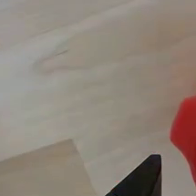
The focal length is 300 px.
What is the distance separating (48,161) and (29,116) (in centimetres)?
2.4

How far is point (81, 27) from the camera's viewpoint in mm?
131

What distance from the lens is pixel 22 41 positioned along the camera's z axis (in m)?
0.14

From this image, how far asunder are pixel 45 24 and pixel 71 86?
28 millimetres

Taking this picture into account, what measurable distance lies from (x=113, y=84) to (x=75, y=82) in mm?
17

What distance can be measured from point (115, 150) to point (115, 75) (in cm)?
3.6

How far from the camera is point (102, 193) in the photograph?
0.481ft

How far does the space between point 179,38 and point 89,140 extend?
6.3cm

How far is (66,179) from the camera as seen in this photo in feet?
0.49

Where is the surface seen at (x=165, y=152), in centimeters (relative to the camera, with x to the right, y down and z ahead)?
(3.2, 2.6, 13.5)

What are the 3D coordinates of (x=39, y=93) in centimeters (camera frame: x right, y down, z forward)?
(-2.5, -0.2, 14.2)

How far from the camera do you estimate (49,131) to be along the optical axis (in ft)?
0.47

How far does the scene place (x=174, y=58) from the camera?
0.411 ft

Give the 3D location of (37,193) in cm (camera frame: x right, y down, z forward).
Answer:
(-3.0, 4.8, 15.4)

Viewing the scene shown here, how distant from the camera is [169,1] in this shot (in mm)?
121

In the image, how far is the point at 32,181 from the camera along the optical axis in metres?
0.15

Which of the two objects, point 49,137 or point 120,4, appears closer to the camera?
point 120,4

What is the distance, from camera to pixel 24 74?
0.463 feet

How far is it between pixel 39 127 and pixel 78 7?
0.06 m

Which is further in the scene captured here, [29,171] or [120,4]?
[29,171]

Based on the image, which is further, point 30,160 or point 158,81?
point 30,160
